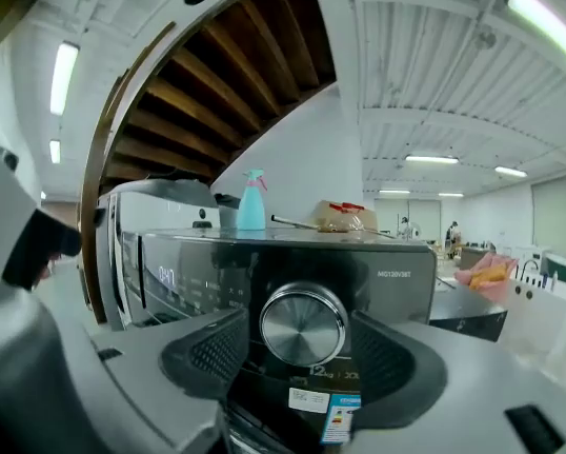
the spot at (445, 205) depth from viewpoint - 3.7 m.
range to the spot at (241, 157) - 1.9 m.
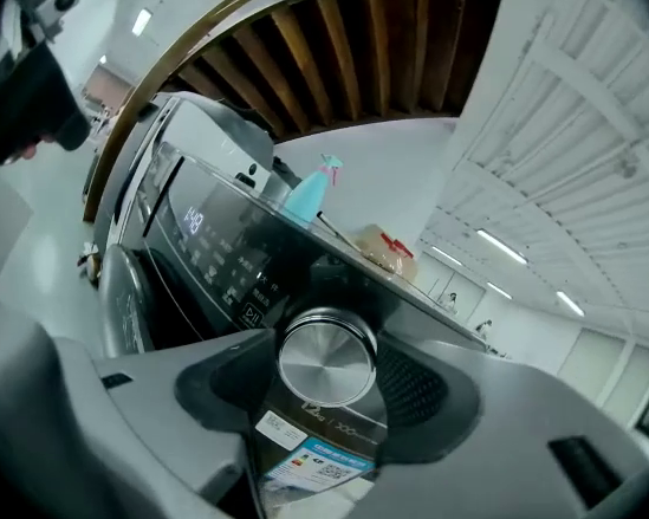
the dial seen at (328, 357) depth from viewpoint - 0.1 m.
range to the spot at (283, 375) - 0.1 m.
